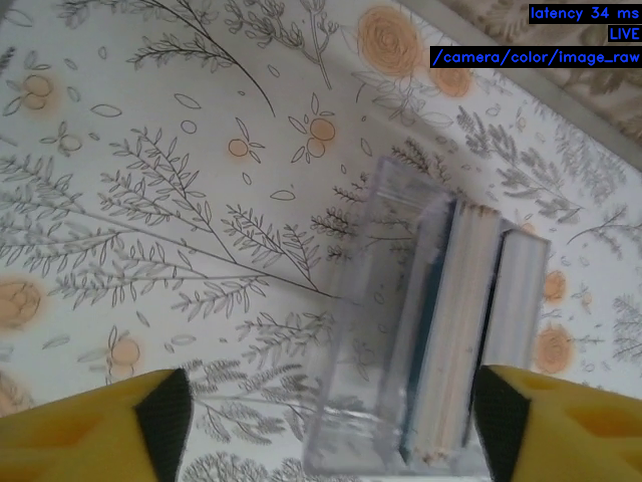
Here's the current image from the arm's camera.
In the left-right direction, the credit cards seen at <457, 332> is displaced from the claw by 0.04 meters right.
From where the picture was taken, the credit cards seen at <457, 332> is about 0.13 meters away.
